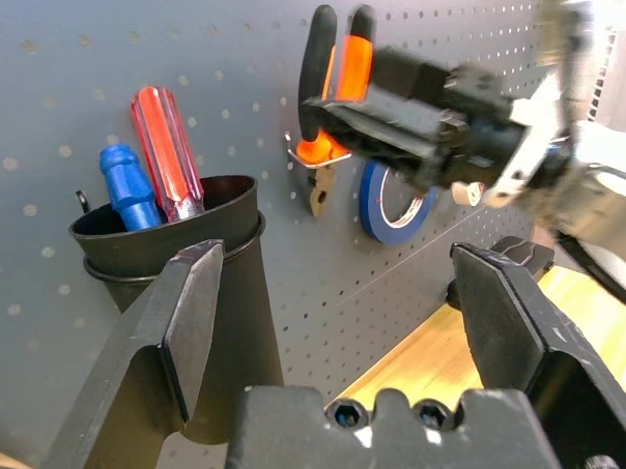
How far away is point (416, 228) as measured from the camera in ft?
1.457

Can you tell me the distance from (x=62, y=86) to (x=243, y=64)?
108mm

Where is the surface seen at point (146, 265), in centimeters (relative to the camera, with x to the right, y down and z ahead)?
(-6.5, 1.2, 16.0)

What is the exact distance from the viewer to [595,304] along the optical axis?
1.856 ft

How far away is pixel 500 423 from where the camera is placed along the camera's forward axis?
2.30 inches

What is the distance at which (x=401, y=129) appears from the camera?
0.763 feet

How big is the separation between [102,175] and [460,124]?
0.654 feet

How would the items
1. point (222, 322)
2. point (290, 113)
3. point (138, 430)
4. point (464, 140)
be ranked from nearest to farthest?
point (138, 430) → point (222, 322) → point (464, 140) → point (290, 113)

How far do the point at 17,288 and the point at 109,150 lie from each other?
3.45 inches

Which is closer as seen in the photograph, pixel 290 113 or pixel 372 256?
pixel 290 113

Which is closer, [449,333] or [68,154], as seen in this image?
[68,154]

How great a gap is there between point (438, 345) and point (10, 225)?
1.527ft

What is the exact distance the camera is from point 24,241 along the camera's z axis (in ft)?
0.673

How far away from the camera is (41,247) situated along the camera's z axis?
0.212 meters

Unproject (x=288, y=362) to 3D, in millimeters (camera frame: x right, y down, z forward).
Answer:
(-23, 120, 381)

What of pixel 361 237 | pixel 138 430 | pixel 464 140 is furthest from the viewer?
pixel 361 237

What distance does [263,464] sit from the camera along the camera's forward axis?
52mm

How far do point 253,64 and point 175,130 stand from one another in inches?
3.33

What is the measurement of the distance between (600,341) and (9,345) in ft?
1.957

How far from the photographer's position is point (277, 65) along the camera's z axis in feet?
0.922

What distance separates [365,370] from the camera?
0.481 m

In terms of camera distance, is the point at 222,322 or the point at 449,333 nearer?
the point at 222,322

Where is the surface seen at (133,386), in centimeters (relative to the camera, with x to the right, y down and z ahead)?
(-3.3, 2.8, 7.5)
